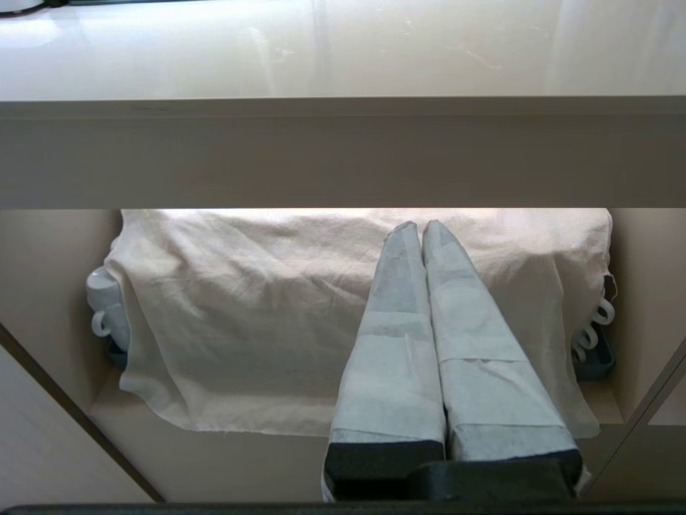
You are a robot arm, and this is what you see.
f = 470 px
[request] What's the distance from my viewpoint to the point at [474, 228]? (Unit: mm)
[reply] 657 millimeters
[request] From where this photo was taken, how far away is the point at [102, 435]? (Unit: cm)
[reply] 78.6 centimeters
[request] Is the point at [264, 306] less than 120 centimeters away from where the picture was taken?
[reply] Yes
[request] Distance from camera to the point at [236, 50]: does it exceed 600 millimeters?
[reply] No
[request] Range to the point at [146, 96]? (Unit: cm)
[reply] 36.5 centimeters
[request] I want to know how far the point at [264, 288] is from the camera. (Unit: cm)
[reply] 68.3 centimeters
